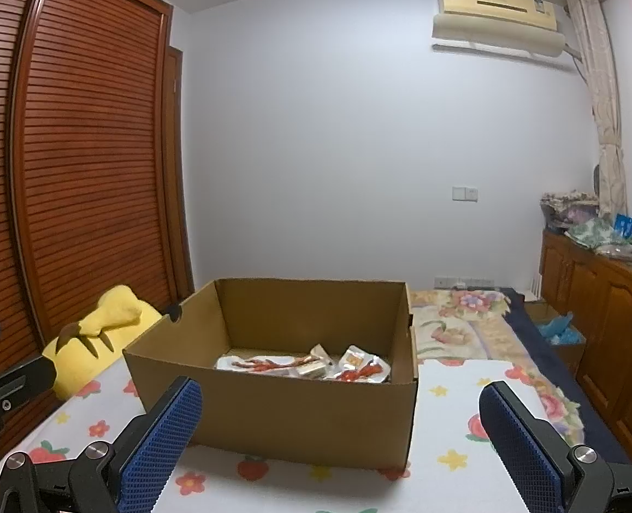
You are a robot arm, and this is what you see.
<question>From this vantage point, how far off is the spot at (x=194, y=233)? A rough figure will do. Answer in a sentence.</question>
<answer>The distance between the camera and the spot at (x=194, y=233) comes out to 238 centimetres.</answer>
<question>how far behind the open brown cardboard box at pixel (x=294, y=412), depth-wise, is the flowered quilt at pixel (x=465, y=325)? A rough figure will do. Answer in a sentence.</question>
<answer>Relative to the open brown cardboard box at pixel (x=294, y=412), the flowered quilt at pixel (x=465, y=325) is further back by 89 centimetres.</answer>
<question>If you stretched a string from the open brown cardboard box at pixel (x=294, y=412) straight to the flowered quilt at pixel (x=465, y=325), how long would it be? A rough figure will do. Answer in a sentence.</question>
<answer>In the real scene, the open brown cardboard box at pixel (x=294, y=412) and the flowered quilt at pixel (x=465, y=325) are separated by 107 centimetres, point to point.</answer>
